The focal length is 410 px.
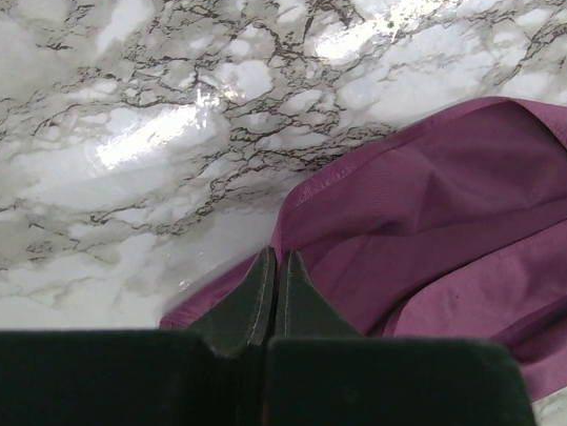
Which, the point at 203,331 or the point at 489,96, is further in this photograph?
the point at 489,96

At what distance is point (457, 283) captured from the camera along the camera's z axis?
0.275 meters

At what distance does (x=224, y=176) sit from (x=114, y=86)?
7.7 cm

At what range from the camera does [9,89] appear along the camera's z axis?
220 mm

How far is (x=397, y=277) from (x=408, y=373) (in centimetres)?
25.0

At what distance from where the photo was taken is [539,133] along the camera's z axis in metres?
0.257

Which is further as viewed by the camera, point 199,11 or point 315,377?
point 199,11

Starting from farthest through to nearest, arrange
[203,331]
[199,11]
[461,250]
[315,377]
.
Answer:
[461,250]
[199,11]
[203,331]
[315,377]

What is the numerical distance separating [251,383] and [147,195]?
0.203 metres

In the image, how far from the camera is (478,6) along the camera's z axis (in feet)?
0.788

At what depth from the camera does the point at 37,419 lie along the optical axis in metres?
0.030

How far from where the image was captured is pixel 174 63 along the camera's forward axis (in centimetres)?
22.7

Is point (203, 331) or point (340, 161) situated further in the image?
point (340, 161)

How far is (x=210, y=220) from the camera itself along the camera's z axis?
0.248 m

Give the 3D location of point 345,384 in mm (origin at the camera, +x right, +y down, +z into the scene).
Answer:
(5, 13, 31)

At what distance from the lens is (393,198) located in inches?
9.72

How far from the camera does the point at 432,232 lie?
0.873 ft

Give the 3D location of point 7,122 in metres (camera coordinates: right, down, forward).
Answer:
(-0.147, -0.048, 0.223)

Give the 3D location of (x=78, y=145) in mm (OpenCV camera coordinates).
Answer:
(-113, -37, 230)

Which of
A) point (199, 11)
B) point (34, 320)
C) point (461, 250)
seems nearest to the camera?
point (199, 11)

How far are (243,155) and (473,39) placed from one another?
157 millimetres

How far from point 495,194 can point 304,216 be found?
0.421 ft

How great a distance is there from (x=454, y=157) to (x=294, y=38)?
12.2 cm
